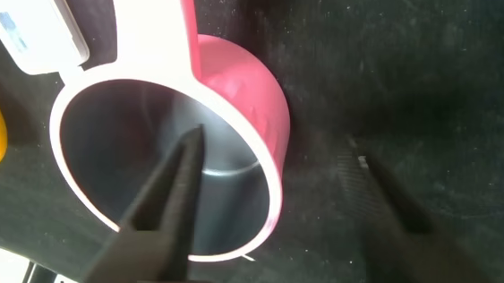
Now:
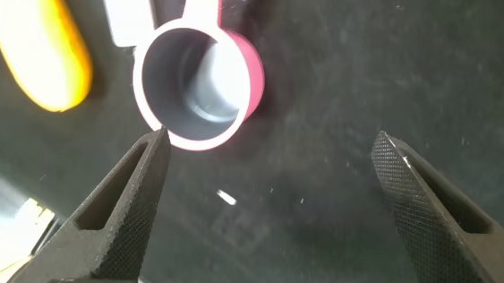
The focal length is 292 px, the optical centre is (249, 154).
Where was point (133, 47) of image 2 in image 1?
[56, 74]
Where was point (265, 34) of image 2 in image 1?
[285, 41]
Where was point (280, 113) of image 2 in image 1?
[318, 162]
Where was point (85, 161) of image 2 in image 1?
[43, 217]
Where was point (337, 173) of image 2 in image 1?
hidden
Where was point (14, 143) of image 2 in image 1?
out of view
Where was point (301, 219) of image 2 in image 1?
[349, 279]
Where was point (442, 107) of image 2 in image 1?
out of view
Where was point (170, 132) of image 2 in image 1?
hidden
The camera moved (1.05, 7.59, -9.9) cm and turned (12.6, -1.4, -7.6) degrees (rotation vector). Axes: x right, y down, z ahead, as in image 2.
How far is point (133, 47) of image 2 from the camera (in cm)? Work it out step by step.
Match in image 1: (56, 74)
Lens distortion: small
Corrected for the turn = (56, 74) rotated by (-12.6, 1.4, 7.6) degrees = (81, 118)
Parallax in y = 118 − 47 = 71 px
Pixels from centre = 118 − 154 = -36 px
Depth = (focal length × move down − pixels from centre × move ahead) ÷ parallax = (292 × 7.59 − (-36) × (-9.9)) ÷ 71 = (2216.28 − 356.4) ÷ 71 = 1859.88 ÷ 71 = 26.2 cm
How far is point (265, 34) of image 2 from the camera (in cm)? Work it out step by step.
Match in image 1: (285, 41)
Lens distortion: small
Corrected for the turn = (285, 41) rotated by (-12.6, 1.4, 7.6) degrees = (300, 115)
Parallax in y = 115 − 34 = 81 px
Pixels from centre = 115 − 154 = -39 px
Depth = (focal length × move down − pixels from centre × move ahead) ÷ parallax = (292 × 7.59 − (-39) × (-9.9)) ÷ 81 = (2216.28 − 386.1) ÷ 81 = 1830.18 ÷ 81 = 22.6 cm
